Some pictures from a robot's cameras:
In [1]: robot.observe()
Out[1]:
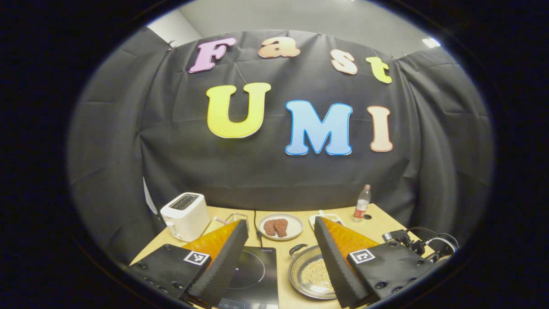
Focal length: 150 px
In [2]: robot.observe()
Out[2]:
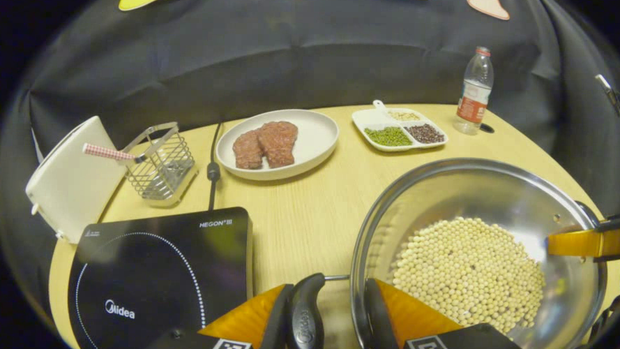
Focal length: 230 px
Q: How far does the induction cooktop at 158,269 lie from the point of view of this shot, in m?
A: 0.15
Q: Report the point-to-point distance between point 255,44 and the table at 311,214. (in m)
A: 0.43
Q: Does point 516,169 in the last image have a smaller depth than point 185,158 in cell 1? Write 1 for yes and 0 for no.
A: 1
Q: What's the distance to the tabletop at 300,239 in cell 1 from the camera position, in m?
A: 0.51
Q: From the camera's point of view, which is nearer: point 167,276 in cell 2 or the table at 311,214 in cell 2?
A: point 167,276 in cell 2
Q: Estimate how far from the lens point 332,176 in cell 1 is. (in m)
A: 0.77
